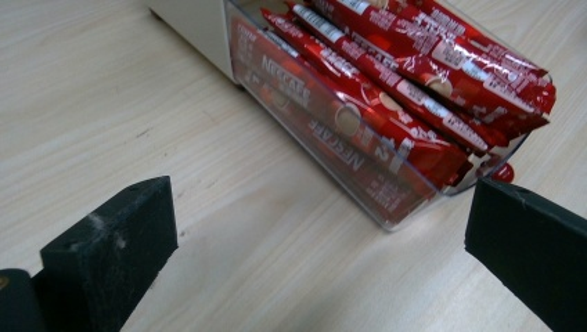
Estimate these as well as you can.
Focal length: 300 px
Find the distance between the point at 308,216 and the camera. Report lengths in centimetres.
roughly 18.1 cm
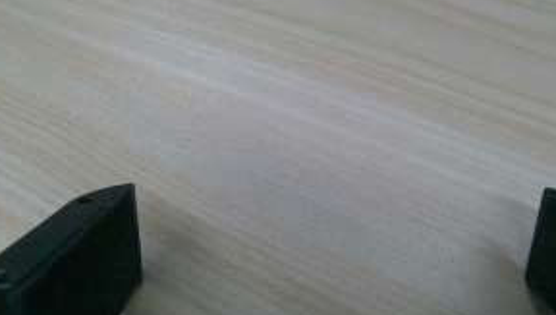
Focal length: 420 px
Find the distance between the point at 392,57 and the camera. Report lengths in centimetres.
roughly 13.2 cm
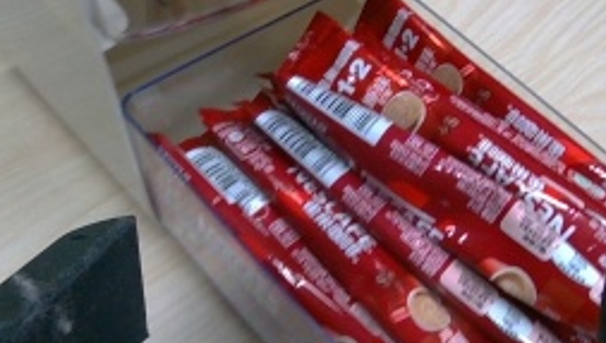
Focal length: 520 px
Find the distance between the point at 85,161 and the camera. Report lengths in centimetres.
roughly 25.0 cm
